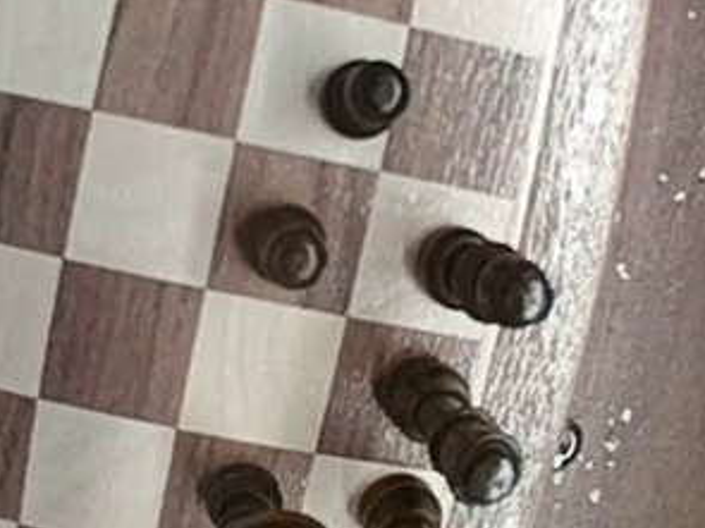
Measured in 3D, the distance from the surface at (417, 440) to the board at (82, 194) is 8.4 cm.
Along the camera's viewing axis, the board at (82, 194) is 15.4 cm out.
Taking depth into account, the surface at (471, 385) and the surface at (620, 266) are 5.7 cm apart.
